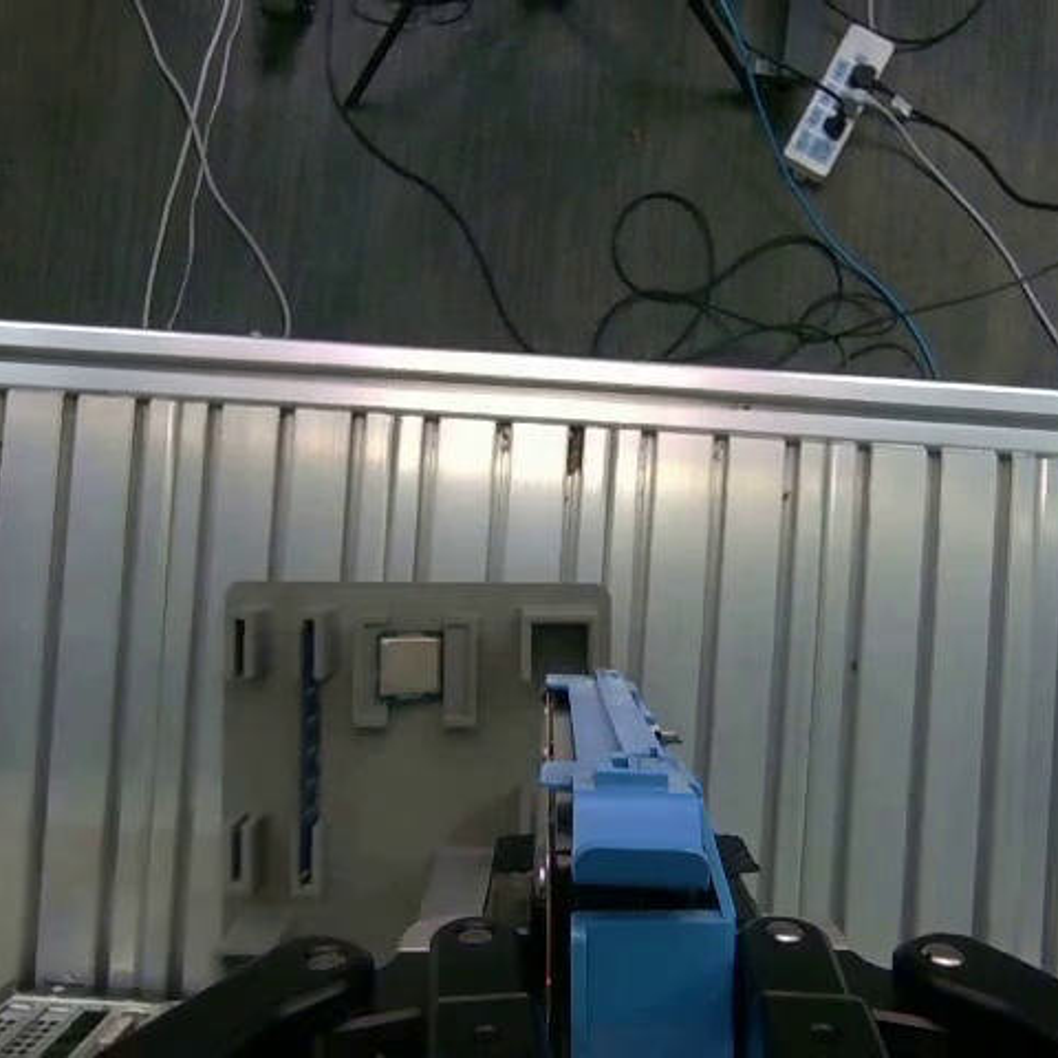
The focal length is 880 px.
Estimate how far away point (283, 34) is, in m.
1.342
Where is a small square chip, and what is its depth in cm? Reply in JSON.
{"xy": [408, 662], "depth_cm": 45.9}
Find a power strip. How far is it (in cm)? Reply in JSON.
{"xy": [827, 100], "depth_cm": 131.8}
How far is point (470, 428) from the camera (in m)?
0.483
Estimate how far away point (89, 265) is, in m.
1.335
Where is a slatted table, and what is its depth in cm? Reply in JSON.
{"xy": [962, 662], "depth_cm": 48.1}
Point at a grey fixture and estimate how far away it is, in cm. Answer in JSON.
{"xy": [408, 752], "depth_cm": 46.6}
